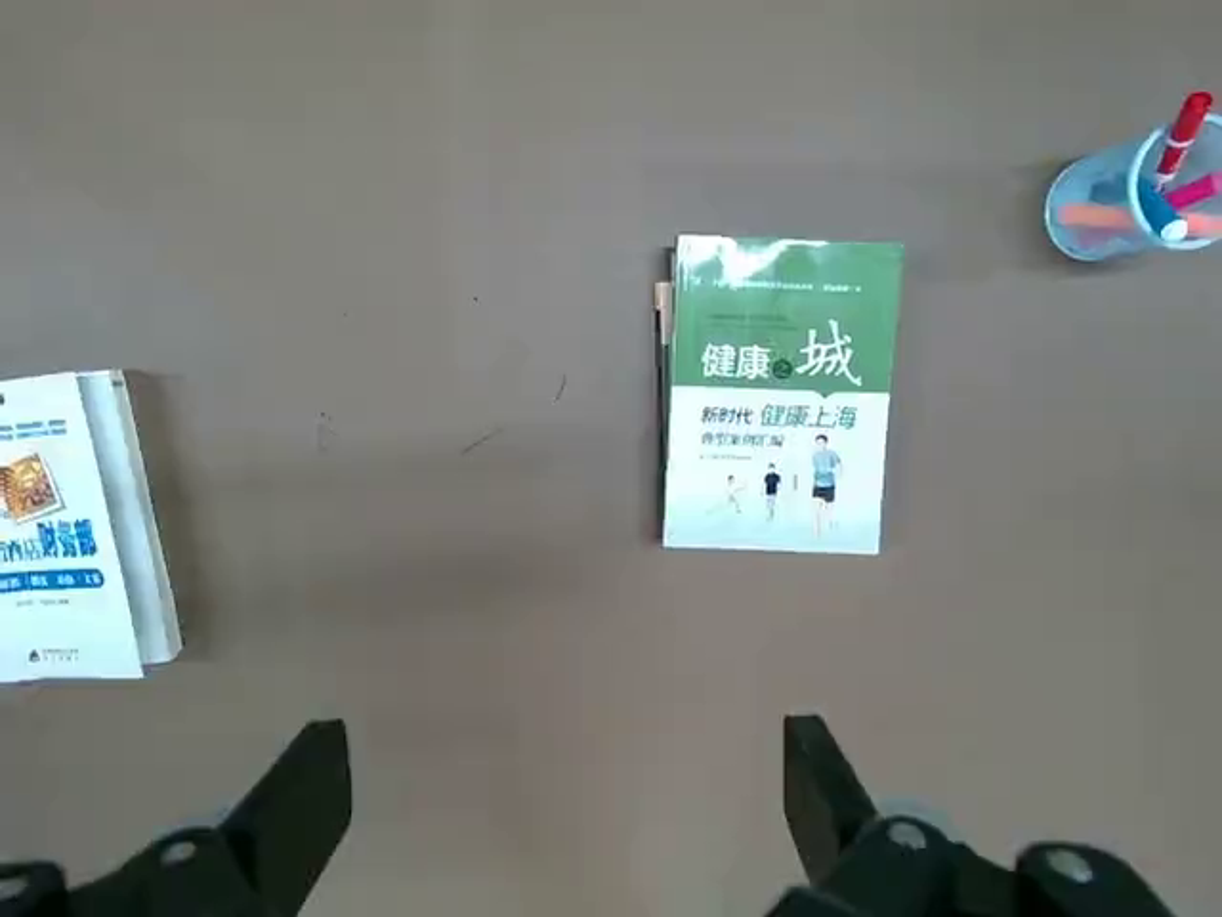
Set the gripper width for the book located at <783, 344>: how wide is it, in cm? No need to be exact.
17 cm

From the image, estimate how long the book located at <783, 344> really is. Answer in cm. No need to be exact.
24 cm

